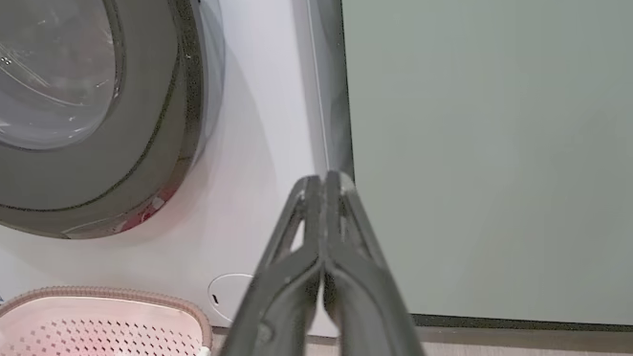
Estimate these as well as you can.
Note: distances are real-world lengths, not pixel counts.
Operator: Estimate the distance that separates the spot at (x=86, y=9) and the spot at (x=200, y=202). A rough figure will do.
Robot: 9 inches
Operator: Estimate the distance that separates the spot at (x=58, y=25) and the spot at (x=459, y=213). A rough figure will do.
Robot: 17 inches
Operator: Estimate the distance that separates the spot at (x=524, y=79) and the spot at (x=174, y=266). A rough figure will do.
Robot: 18 inches
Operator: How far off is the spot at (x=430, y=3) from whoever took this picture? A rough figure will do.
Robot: 14 inches
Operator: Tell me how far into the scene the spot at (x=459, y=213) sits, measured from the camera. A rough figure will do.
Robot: 19 inches
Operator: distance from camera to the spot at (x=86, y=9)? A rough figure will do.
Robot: 17 inches
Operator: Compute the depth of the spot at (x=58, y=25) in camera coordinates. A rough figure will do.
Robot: 17 inches
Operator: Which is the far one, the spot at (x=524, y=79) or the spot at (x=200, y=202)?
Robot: the spot at (x=200, y=202)
